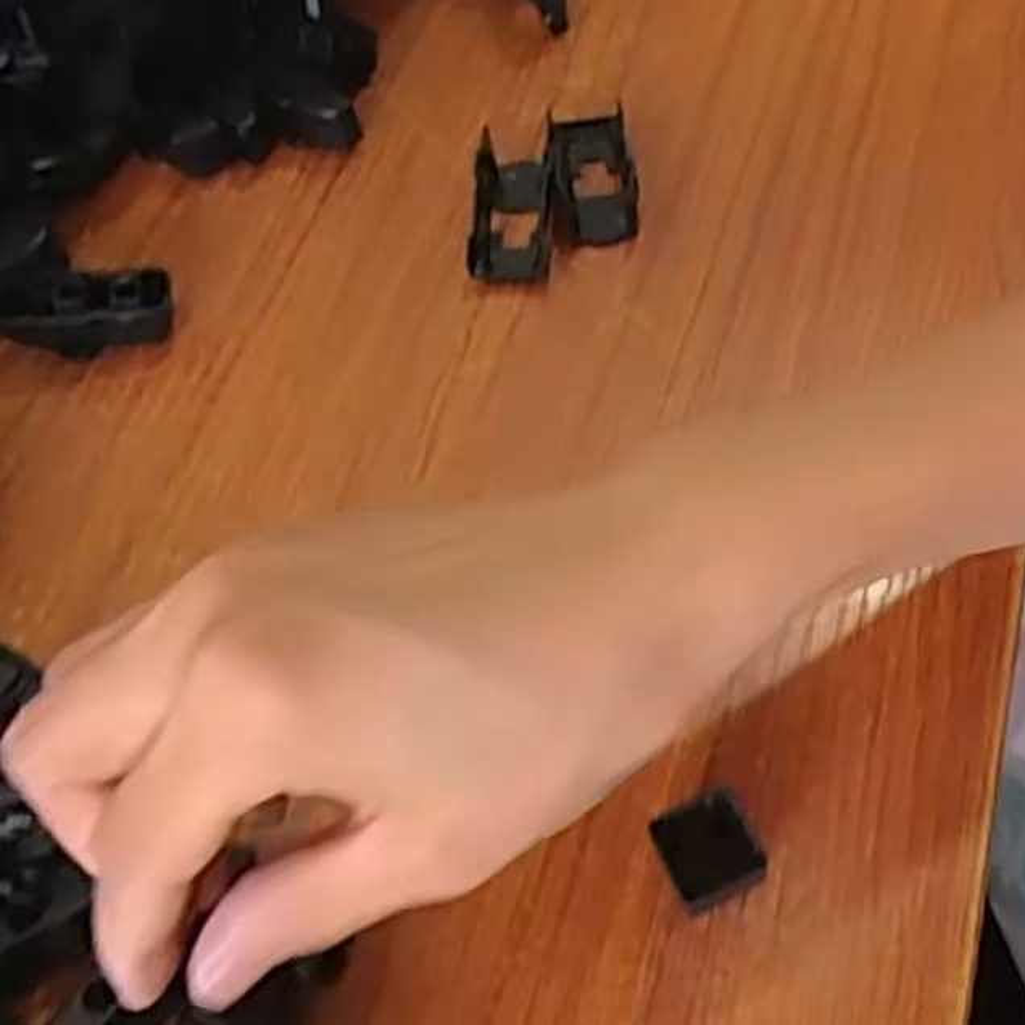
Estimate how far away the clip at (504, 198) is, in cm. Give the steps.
Edge pixels: (488, 128), (474, 278)
Physical size ≈ 4.5 cm
Apparent size = √((488 - 474)² + (278 - 128)²) = 151 px
Focal length ≈ 1220 px
Depth = focal length · physical size / apparent size = 1220 · 4.5 / 151 = 36.4 cm
